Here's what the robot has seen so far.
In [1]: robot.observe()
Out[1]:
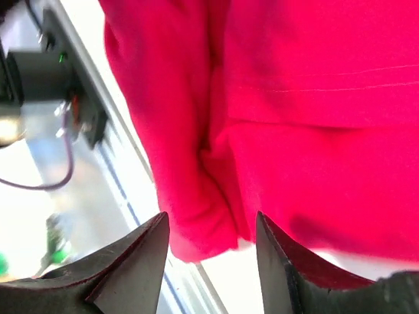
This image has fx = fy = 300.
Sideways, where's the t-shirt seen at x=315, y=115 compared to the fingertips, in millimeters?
right 46

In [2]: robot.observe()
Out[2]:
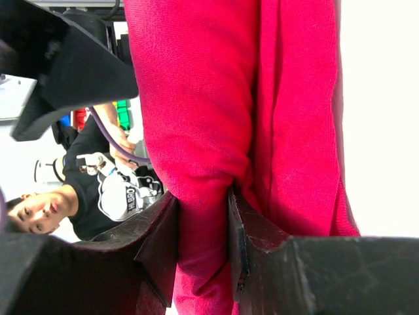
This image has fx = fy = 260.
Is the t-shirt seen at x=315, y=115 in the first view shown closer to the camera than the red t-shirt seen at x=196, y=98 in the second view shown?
no

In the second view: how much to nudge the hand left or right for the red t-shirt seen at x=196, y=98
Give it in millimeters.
left 2

